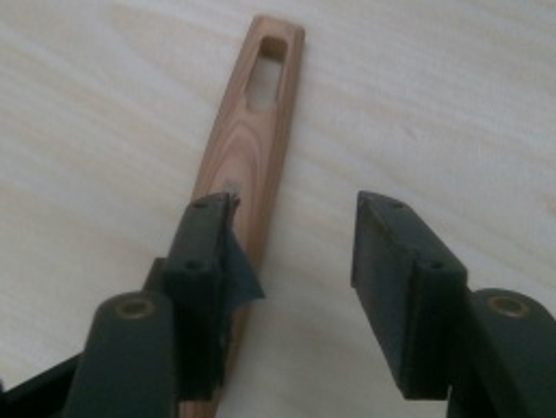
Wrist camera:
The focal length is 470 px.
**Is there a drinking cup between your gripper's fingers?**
No, there isn't

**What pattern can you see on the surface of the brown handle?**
Curved wood grain lines

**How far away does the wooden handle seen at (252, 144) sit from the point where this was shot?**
approx. 13.9 centimeters

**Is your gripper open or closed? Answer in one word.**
Open

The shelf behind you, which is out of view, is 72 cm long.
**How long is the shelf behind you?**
The shelf behind me is 72 cm long.

